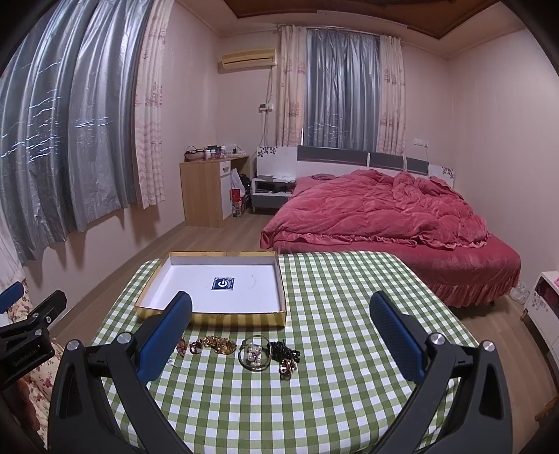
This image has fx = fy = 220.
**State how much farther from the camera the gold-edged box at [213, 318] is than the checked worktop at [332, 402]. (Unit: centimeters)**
18 cm

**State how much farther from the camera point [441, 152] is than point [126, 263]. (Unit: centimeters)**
98 cm

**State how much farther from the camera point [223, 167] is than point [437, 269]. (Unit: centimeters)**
180 cm

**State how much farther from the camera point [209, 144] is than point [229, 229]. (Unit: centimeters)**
50 cm

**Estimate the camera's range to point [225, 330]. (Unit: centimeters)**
49 cm

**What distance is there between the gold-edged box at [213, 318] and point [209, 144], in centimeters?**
379 cm

